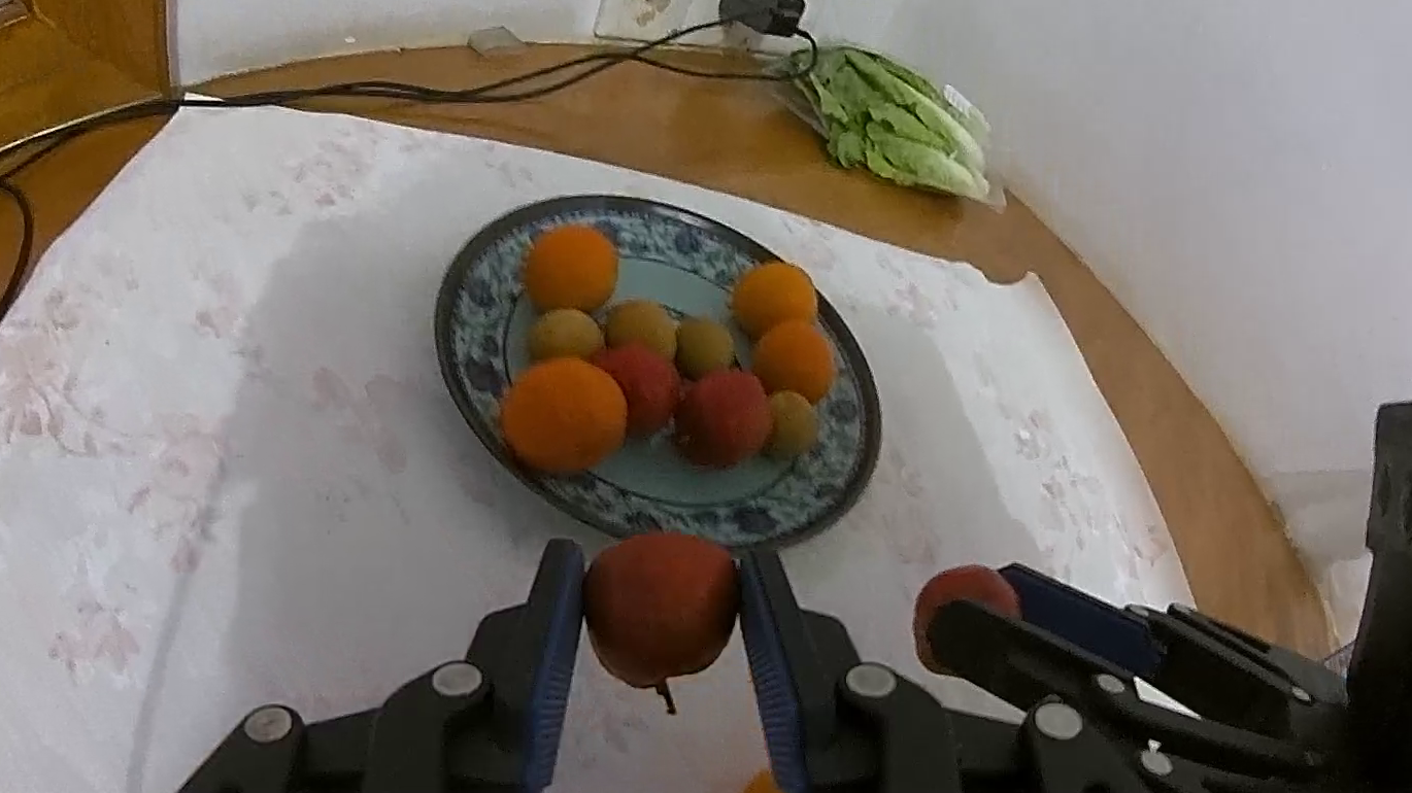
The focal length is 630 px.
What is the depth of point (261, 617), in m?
0.141
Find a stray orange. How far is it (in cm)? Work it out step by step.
Pixel: (793, 356)
Edges: (754, 351), (835, 368)
Size in the image = √((835 − 754)² + (368 − 351)²) = 83 px
True size ≈ 3.2 cm
Depth = focal length × true size ÷ size in the image = 630 × 3.2 ÷ 83 = 24.3 cm
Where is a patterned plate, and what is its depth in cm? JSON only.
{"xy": [678, 259], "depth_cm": 28.7}
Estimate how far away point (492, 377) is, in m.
0.210
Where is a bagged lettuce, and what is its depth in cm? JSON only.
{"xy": [878, 114], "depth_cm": 45.4}
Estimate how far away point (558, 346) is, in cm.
21.2
